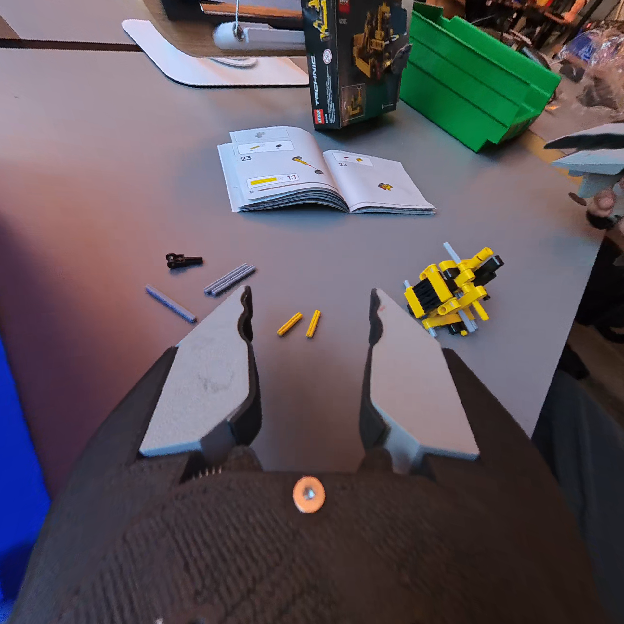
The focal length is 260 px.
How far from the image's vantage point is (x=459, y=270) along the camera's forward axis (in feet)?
0.73

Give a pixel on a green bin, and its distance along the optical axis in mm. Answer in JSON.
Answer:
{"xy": [473, 84], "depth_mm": 410}

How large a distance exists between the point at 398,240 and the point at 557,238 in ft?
0.92

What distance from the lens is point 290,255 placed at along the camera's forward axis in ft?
0.73

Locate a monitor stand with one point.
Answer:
[209, 60]

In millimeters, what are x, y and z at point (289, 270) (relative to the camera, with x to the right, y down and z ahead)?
(-19, -34, 215)

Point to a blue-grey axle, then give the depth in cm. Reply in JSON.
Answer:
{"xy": [170, 303], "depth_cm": 16.9}

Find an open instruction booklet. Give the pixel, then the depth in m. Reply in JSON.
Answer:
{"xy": [320, 172], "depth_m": 0.252}

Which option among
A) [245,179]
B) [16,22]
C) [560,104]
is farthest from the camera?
[560,104]

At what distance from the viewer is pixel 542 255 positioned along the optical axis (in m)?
0.34

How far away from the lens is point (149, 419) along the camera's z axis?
0.221 ft

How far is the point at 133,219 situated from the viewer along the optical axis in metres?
0.20

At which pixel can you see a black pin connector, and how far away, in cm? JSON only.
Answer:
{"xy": [184, 260], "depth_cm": 18.6}

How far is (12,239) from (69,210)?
3.8 centimetres

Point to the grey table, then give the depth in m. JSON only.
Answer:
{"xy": [101, 152], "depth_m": 0.226}

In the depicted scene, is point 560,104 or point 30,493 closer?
point 30,493

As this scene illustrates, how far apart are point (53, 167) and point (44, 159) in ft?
0.04

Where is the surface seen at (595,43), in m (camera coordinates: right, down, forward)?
(0.695, -0.659, 0.643)

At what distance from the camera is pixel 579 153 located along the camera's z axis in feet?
0.99

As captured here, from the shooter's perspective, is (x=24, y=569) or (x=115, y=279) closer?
(x=24, y=569)

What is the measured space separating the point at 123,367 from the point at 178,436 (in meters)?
0.11

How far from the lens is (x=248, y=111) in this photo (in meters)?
0.33

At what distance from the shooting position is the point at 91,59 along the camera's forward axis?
0.29 meters
